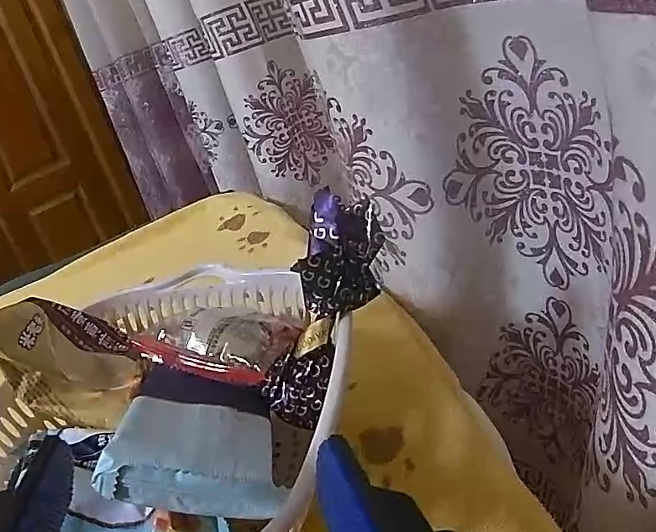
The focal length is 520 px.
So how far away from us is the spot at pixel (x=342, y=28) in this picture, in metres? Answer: 0.25 m
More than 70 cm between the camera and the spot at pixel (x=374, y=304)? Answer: No
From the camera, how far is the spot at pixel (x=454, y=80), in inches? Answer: 10 in
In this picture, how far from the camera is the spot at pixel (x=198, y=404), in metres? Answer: 0.18 m
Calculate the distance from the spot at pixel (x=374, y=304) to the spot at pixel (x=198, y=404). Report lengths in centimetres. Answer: 16 cm
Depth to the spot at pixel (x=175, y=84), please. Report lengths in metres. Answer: 0.91 m
